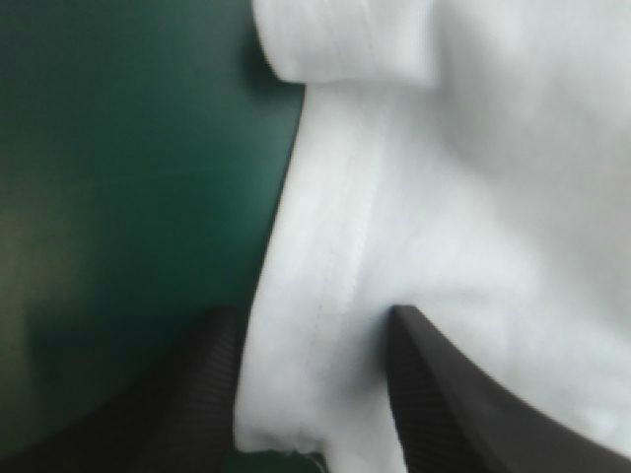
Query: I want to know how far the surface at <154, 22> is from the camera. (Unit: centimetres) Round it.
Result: 10 centimetres
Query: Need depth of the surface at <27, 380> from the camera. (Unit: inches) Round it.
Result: 4 inches
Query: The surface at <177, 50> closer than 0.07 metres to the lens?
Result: nope
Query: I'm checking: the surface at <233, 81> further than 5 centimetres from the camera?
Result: yep
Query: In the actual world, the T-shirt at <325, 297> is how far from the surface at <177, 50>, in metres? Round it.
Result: 0.06 metres
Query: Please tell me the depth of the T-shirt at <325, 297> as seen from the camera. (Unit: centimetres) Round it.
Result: 12 centimetres
